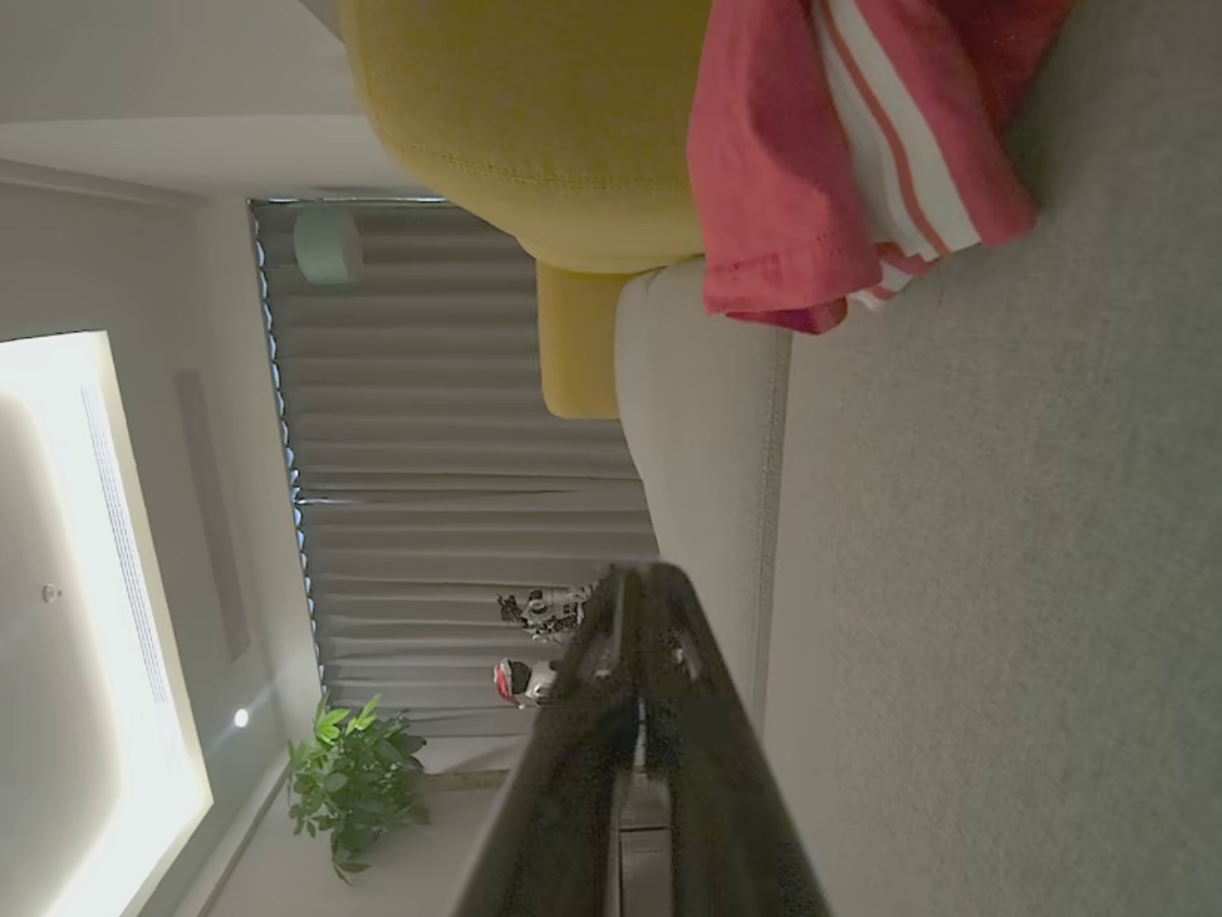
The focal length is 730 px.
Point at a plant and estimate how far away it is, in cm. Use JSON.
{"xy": [353, 764], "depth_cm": 359.3}
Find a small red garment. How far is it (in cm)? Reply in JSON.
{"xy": [882, 33], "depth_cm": 16.7}
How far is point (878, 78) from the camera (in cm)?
17.6
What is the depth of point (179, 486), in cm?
338.5
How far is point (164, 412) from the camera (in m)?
3.263
